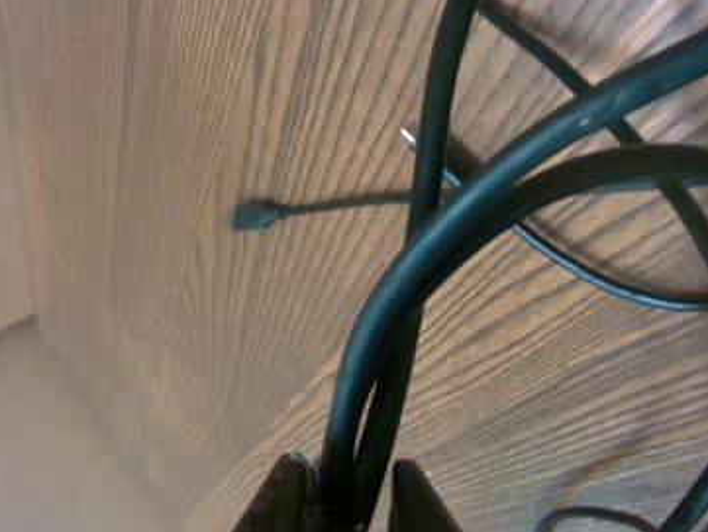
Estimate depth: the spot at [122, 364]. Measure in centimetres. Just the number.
72.6

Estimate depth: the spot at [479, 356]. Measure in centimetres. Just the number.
27.8

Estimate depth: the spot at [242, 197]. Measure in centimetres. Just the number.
35.7

